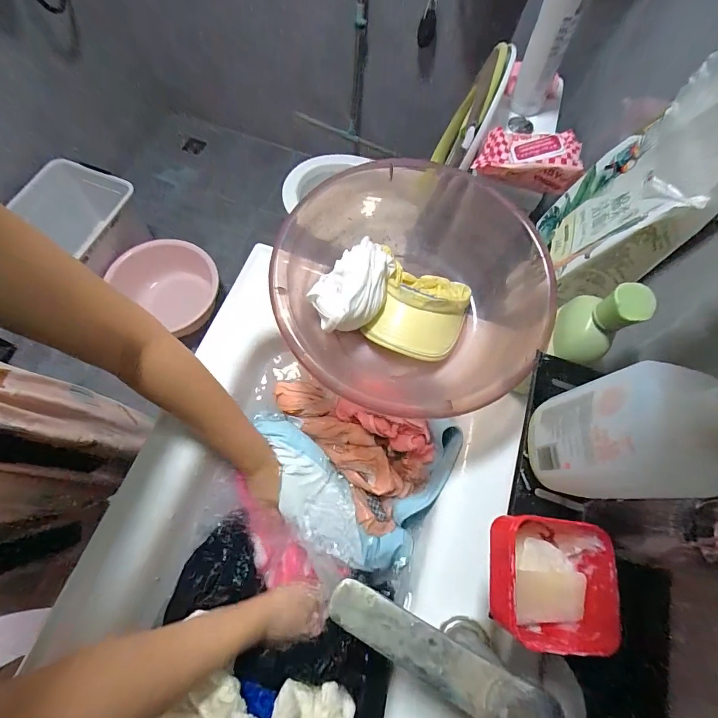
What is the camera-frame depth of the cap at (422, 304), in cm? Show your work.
Edges: (384, 299), (462, 328)
Actual span across the view ≈ 12.0 cm
Apparent span = √((462 − 384)² + (328 − 299)²) = 83 px
Focal length ≈ 360 px
Depth = focal length × actual span ÷ apparent span = 360 × 12.0 ÷ 83 = 52.0 cm
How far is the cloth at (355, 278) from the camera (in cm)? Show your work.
Edges: (390, 253), (320, 327)
Actual span across the view ≈ 14.0 cm
Apparent span = √((390 − 320)² + (327 − 253)²) = 102 px
Depth = focal length × actual span ÷ apparent span = 360 × 14.0 ÷ 102 = 49.4 cm
